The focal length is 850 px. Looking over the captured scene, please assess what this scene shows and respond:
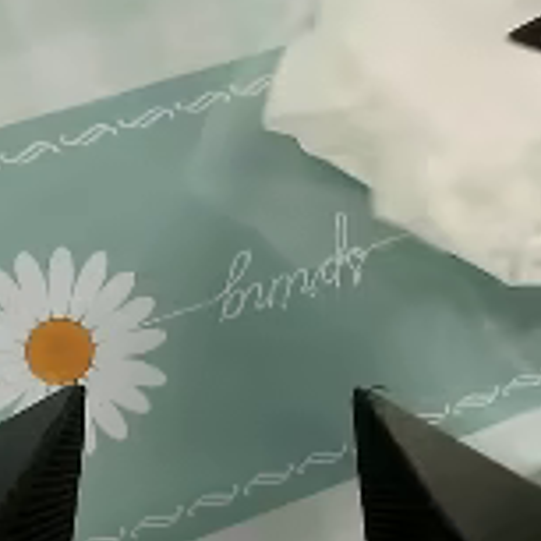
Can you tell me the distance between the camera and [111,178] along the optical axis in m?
0.477

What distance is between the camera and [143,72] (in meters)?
0.483

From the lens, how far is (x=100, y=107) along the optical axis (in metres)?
0.477

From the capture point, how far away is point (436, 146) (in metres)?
0.523

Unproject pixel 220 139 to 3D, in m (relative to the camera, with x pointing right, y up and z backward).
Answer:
(-0.029, 0.076, -0.493)

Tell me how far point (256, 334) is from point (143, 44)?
17.9cm

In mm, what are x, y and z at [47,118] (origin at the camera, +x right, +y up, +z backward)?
(-124, 85, -470)

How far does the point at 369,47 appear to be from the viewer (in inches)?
20.36

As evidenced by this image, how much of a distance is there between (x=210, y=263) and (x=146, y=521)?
0.152m

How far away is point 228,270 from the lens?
49.2cm

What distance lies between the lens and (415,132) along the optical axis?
52.0 cm

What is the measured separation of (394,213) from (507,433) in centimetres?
15.4

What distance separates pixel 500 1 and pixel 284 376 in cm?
26.8

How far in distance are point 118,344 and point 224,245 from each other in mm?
83

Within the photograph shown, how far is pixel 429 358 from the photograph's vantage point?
1.709 feet

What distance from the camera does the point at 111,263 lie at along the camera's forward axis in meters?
0.476

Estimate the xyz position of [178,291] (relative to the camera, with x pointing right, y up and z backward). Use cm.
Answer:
(-5.3, -1.2, -48.5)

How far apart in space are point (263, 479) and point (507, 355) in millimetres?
170
